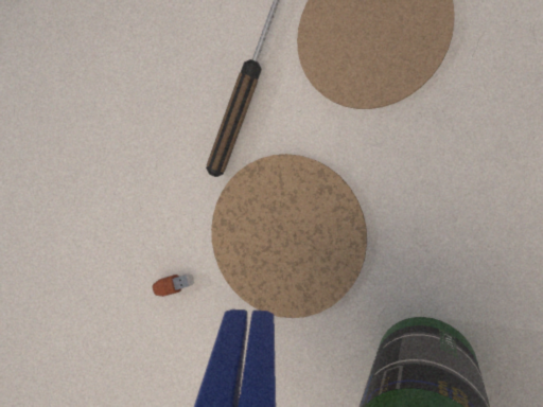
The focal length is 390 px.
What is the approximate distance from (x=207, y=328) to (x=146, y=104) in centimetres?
16.6

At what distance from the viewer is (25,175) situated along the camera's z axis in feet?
1.095

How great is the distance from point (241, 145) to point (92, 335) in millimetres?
198

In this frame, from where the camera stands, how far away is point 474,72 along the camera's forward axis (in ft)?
0.664

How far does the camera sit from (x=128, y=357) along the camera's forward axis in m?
0.299

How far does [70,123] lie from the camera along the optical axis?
0.312m

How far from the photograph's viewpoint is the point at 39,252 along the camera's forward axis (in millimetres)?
331

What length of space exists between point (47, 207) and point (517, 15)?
0.351m

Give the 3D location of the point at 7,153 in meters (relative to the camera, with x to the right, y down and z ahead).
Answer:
(-0.231, -0.044, 0.341)

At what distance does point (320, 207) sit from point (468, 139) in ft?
0.285

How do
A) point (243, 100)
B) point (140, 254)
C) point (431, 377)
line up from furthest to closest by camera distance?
point (140, 254) > point (243, 100) > point (431, 377)

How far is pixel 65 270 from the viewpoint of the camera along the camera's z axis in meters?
0.321

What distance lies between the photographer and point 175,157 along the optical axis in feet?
0.902

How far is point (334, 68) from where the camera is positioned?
0.226 metres

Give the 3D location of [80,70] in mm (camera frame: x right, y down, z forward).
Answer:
(-150, -104, 305)

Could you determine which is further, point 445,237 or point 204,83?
point 204,83

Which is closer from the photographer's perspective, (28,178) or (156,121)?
(156,121)

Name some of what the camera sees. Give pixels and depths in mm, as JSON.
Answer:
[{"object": "screwdriver", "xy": [238, 105], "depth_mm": 241}, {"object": "plug", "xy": [172, 284], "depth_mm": 267}, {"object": "coaster", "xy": [288, 235], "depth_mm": 241}]
